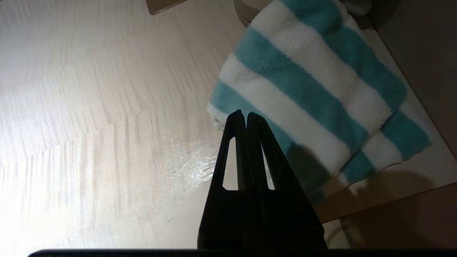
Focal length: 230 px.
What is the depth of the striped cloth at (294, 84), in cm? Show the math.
Actual size ≈ 18.9 cm
Edges: (249, 25), (365, 177)
Size in the image = √((365 − 249)² + (177 − 25)²) = 191 px
Depth = focal length × actual size ÷ size in the image = 230 × 18.9 ÷ 191 = 22.8 cm
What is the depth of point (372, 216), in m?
0.236
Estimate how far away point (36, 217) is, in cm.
31.3
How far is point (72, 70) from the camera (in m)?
0.365
